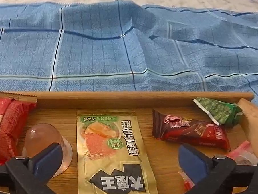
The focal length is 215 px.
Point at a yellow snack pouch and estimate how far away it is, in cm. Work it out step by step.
Position in the image: (113, 157)
Edges: (78, 158), (147, 156)
Apparent size = √((147 − 78)² + (158 − 156)²) = 69 px
Physical size ≈ 6.3 cm
Depth = focal length × physical size / apparent size = 215 × 6.3 / 69 = 19.6 cm
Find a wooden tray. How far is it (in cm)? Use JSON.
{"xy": [109, 95], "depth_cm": 23.0}
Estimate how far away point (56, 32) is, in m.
0.333
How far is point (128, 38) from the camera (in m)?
0.349
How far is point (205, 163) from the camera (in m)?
0.101
